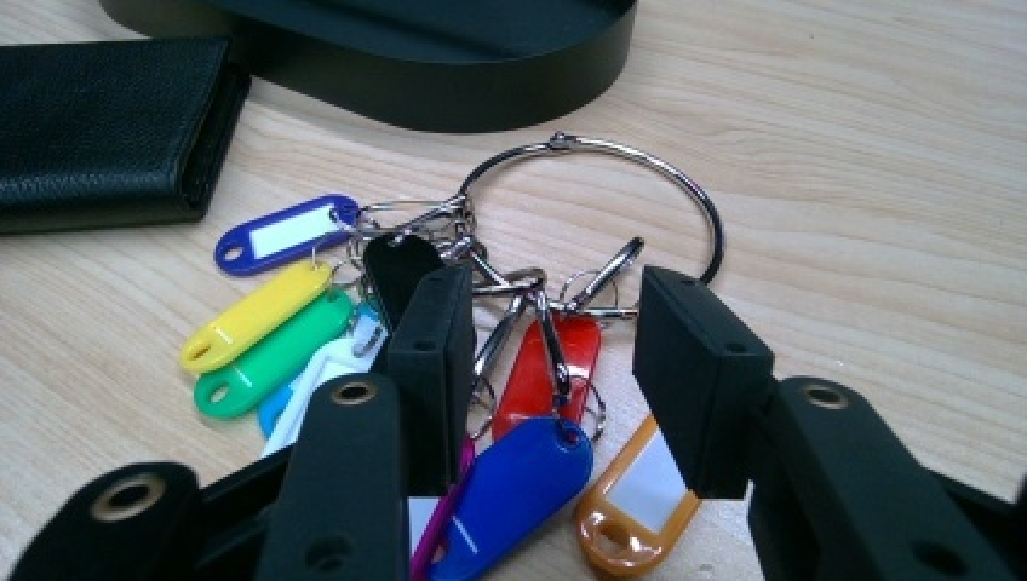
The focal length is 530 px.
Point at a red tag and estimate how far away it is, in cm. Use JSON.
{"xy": [526, 403], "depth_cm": 13.4}
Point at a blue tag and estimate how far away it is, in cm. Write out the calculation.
Position in the image: (534, 470)
Endpoints: (444, 546), (579, 431)
Size in the image = sqrt((579 - 444)^2 + (546 - 431)^2) = 177 px
Real size: about 3.9 cm
Distance = focal length * real size / size in the image = 530 * 3.9 / 177 = 11.7 cm
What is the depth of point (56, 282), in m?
0.161
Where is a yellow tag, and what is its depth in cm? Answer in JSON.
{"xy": [287, 294], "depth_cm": 15.0}
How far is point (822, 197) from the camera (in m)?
0.188
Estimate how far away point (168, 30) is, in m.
0.233
